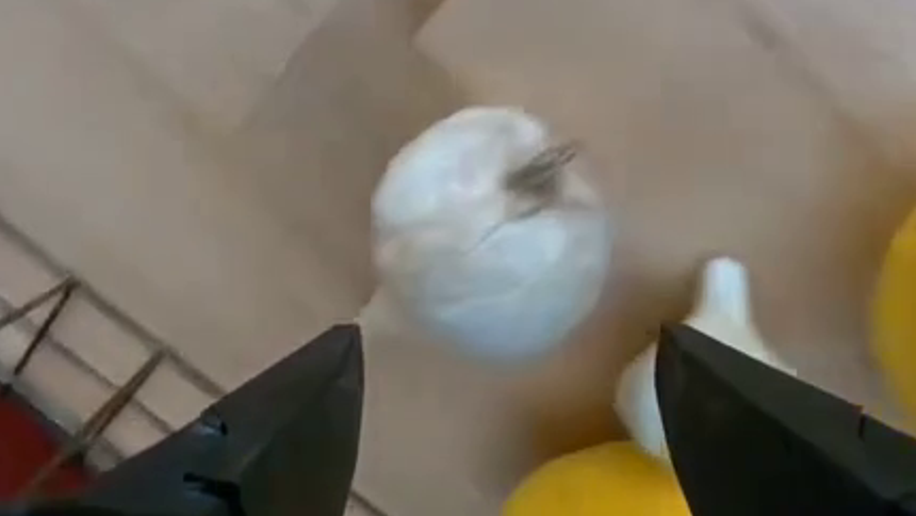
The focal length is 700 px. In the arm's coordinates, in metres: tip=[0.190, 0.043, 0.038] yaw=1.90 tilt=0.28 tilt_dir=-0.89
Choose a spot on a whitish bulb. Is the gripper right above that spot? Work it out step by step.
Whitish bulb: at (488, 256)
Spot straight below the gripper: (555, 251)
Gap right in the picture: about -0.007 m
Gap up in the picture: about 0.013 m
Picture right, in the arm's axes = (cos(yaw), sin(yaw)) = (cos(1.90), sin(1.90)) = (-0.323, 0.946)
Picture up, in the arm's axes = (-sin(yaw), cos(yaw)) = (-0.946, -0.323)
Move = gap right * picture right + gap up * picture up = -0.007 * (-0.323, 0.946) + 0.013 * (-0.946, -0.323) = (-0.010, -0.011) m
Goal = tip + move = (0.190, 0.043) + (-0.010, -0.011) = (0.180, 0.032) m
Distance to move = sqrt((-0.010)^2 + (-0.011)^2) = 0.015 m
Lined up (within 0.02 m)? 0.015 < 0.02, so yes
